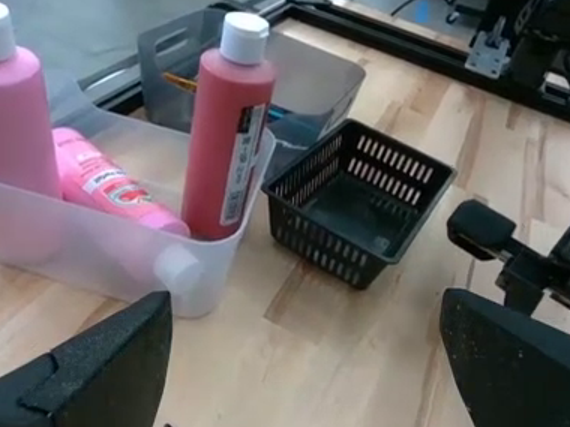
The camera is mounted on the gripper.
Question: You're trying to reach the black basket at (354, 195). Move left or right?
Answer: right

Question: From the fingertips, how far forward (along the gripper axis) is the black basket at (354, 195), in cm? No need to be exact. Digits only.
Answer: 33

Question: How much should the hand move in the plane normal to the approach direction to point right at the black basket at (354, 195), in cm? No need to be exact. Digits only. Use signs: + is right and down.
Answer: [7, 7]

